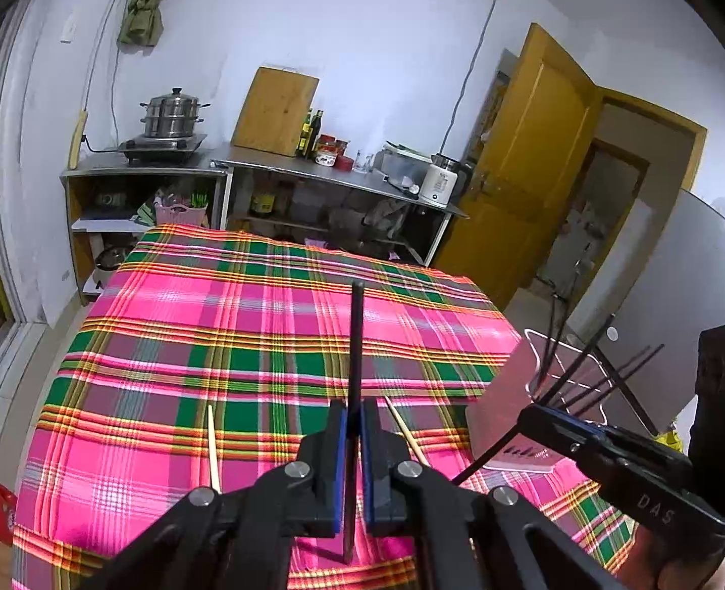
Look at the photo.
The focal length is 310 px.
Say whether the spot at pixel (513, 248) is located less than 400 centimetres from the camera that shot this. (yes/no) Yes.
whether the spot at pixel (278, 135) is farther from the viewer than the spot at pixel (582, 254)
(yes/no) No.
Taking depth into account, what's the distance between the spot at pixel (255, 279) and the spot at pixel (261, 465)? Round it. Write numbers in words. Thirty centimetres.
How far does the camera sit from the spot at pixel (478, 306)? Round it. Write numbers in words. Sixty-six centimetres.
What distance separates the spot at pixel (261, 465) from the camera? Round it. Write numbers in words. Twenty-three centimetres.
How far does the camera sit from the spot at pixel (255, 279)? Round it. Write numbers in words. Forty-seven centimetres.
